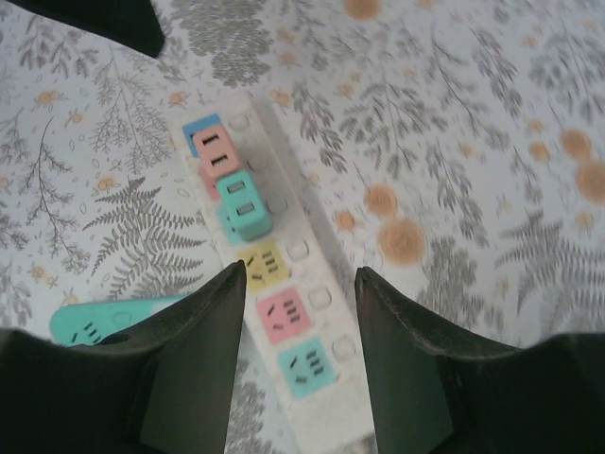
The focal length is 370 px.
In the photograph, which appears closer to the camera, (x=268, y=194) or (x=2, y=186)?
(x=268, y=194)

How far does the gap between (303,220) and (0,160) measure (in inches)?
11.81

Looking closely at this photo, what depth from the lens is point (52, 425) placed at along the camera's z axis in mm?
41

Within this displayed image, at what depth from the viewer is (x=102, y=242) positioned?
331 millimetres

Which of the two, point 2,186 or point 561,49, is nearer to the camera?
point 2,186

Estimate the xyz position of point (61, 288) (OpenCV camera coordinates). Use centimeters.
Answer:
(-21.1, 5.5, 32.1)

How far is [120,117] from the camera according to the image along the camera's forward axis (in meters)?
0.364

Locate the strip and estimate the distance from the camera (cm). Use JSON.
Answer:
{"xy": [312, 313], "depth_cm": 28.5}

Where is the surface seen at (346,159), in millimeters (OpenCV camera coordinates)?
(40, -62, 352)

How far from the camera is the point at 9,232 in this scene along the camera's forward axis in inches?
13.15

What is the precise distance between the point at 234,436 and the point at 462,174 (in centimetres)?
30.1

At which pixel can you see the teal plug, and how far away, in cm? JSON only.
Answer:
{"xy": [247, 202], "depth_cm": 26.0}

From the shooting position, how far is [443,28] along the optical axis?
0.390 meters

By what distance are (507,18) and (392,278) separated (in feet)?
1.017

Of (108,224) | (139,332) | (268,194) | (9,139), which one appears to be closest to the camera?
(139,332)

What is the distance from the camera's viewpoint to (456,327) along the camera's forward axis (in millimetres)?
86

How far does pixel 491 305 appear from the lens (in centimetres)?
31.7

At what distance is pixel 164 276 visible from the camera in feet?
1.061

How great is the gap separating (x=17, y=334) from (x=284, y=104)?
0.356m
